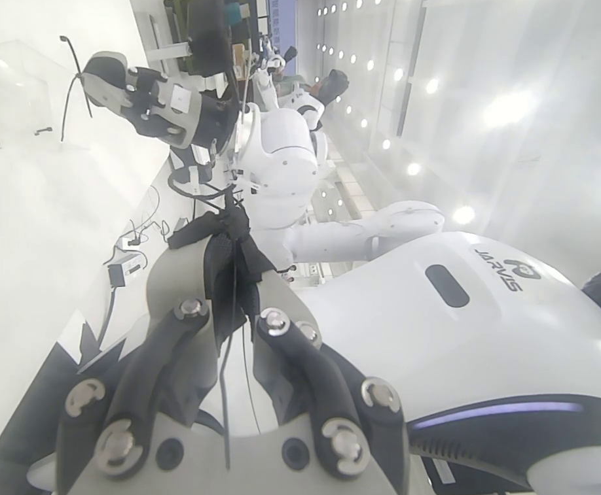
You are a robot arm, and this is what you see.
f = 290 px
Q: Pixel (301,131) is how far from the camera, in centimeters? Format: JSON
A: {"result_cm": 39}
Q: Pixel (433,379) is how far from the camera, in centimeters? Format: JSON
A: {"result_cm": 35}
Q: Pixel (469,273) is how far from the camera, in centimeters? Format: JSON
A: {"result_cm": 40}
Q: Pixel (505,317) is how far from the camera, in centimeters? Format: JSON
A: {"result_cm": 35}
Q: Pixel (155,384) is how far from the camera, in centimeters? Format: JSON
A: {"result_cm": 7}
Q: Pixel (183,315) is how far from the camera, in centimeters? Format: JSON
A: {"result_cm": 9}
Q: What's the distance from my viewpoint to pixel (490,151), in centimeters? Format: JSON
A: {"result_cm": 433}
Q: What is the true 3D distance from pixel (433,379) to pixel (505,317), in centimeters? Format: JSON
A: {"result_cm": 10}
